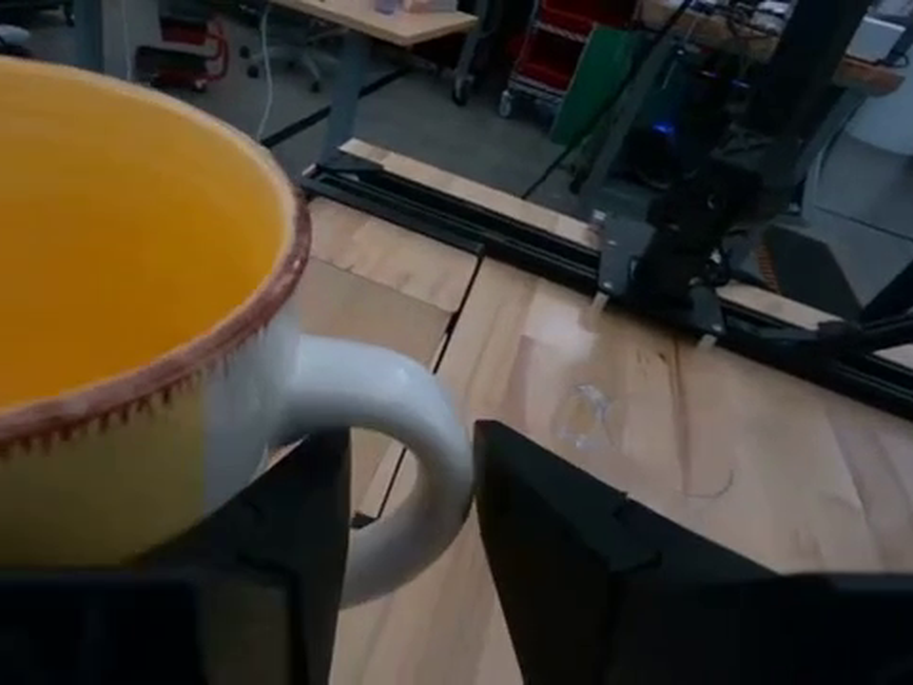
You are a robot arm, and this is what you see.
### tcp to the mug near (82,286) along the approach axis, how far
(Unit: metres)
0.024 m

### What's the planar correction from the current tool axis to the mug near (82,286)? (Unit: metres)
0.068 m to the left and 0.025 m up

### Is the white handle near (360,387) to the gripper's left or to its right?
left

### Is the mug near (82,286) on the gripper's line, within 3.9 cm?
no

